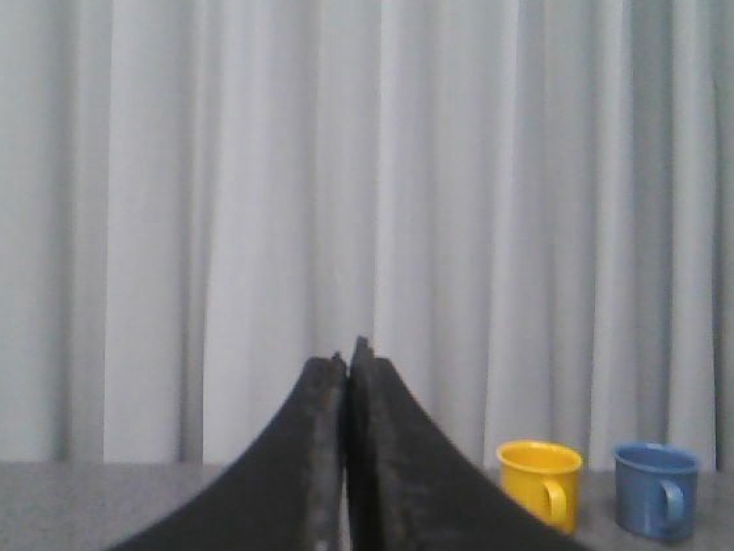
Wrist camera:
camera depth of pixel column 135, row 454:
77 cm.
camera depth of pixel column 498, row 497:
8 cm.
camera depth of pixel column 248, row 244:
76 cm.
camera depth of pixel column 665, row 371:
80 cm.
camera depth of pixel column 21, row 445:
77 cm.
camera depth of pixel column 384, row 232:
76 cm.
